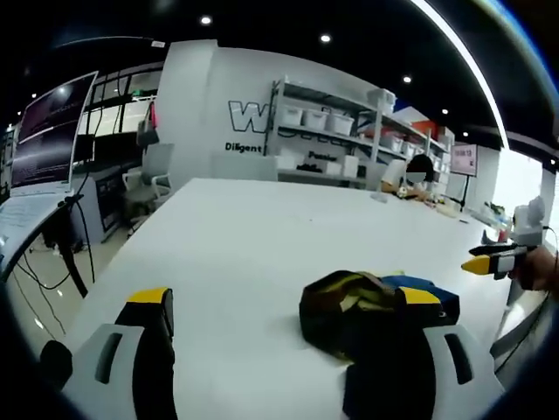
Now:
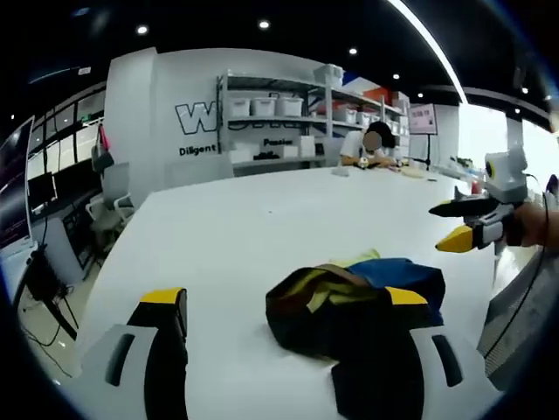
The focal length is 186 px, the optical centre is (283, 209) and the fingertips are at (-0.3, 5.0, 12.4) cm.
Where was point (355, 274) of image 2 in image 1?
[385, 284]
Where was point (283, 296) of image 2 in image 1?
[319, 291]
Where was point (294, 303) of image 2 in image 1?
[327, 299]
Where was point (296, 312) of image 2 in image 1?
[327, 308]
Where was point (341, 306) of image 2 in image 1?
[367, 312]
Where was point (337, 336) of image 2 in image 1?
[359, 339]
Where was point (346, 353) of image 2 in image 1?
[363, 356]
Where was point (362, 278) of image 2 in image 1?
[390, 288]
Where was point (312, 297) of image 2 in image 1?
[344, 298]
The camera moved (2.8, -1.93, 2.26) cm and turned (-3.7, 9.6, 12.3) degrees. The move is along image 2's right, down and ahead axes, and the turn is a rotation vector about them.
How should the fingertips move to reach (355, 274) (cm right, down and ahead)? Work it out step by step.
Same point in image 1: (385, 284)
Lens distortion: too large to triangulate
Estimated depth ~ 18.9 cm
Right of the camera ~ 8.1 cm
Down from the camera ~ 7.3 cm
From the fingertips = (right, down, depth) - fingertips = (8.1, 7.3, 18.9) - (-0.3, 5.0, 12.4) = (8.4, 2.3, 6.5) cm
Is that point where the fingertips would close? no
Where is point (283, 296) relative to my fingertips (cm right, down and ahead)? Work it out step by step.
Same point in image 1: (319, 291)
Lens distortion: small
Without the rotation = (319, 291) rotated by (3.7, -9.6, -12.3) degrees = (302, 270)
Disparity in y = 270 - 296 = -26 px
Pixels from centre = 270 - 209 = 61 px
Depth = (focal length * move down - pixels from centre * move ahead) / disparity = (186 * (-1.93) - 61 * 2.26) / (-26) = (-358.98 - 137.86) / (-26) = -496.84 / (-26) = 19.1 cm
Right of the camera ~ 0.0 cm
Down from the camera ~ 9.6 cm
From the fingertips = (right, down, depth) - fingertips = (0.0, 9.6, 19.1) - (-0.3, 5.0, 12.4) = (0.3, 4.6, 6.7) cm
Is that point where the fingertips would close? no
